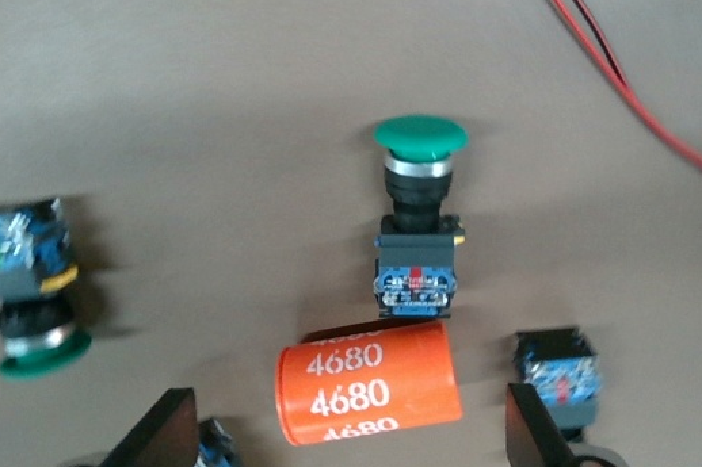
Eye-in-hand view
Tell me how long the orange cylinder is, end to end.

80 millimetres

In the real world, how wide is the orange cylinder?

45 millimetres

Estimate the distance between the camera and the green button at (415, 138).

209 millimetres

